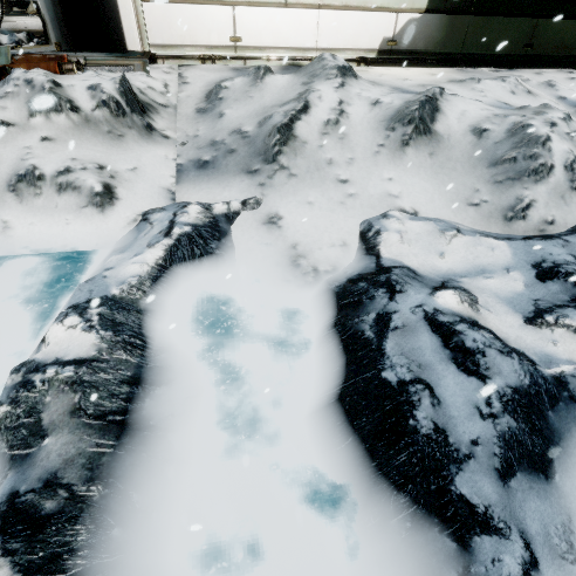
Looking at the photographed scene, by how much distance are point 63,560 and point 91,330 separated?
5.32ft

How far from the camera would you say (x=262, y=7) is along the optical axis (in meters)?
8.21

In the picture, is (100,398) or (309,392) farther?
(309,392)

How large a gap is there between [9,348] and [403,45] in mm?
9890

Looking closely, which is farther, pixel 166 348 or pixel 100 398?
pixel 166 348

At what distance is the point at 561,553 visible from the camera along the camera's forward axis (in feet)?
6.90

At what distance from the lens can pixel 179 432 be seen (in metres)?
2.83

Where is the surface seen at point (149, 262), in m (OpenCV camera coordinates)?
(-1.50, -0.26, 4.12)

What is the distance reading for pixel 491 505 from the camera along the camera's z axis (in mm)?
2204

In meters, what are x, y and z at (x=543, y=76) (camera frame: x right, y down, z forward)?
(6.27, -5.14, 9.40)

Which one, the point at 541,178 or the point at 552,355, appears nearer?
the point at 552,355

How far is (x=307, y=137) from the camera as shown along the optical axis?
5867 mm

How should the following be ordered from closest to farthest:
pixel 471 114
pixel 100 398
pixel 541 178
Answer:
pixel 100 398 < pixel 541 178 < pixel 471 114

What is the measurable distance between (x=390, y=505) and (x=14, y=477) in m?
2.42

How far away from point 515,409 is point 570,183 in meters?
4.37

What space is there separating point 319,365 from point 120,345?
170cm

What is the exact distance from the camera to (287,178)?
17.9ft

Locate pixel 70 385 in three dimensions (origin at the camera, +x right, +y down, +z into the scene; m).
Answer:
(-1.59, 0.72, 2.73)

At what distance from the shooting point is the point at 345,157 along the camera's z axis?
5757 millimetres

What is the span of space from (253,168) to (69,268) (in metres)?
2.81

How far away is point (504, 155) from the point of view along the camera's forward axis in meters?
5.67

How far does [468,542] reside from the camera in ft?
6.89

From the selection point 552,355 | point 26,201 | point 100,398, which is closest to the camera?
point 100,398
